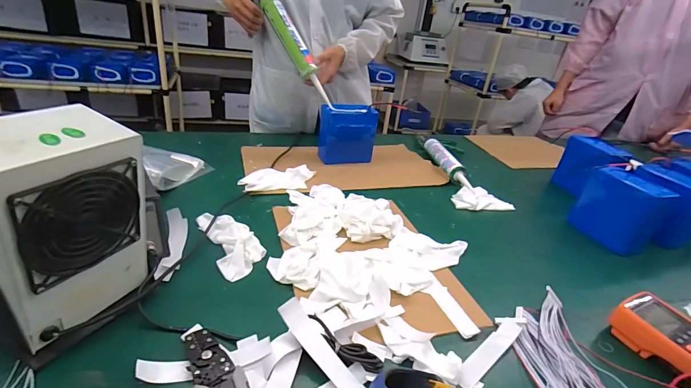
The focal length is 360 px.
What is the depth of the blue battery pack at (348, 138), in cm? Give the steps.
Edge pixels: (318, 133), (376, 133)
Real span ≈ 15.9 cm
Span in the image = 376 - 318 = 58 px
Depth = focal length · real span / span in the image = 360 · 15.9 / 58 = 98.7 cm
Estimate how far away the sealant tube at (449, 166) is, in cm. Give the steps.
Edge pixels: (425, 140), (476, 192)
Real span ≈ 20.4 cm
Span in the image = √((476 - 425)² + (192 - 140)²) = 73 px
Depth = focal length · real span / span in the image = 360 · 20.4 / 73 = 100.6 cm
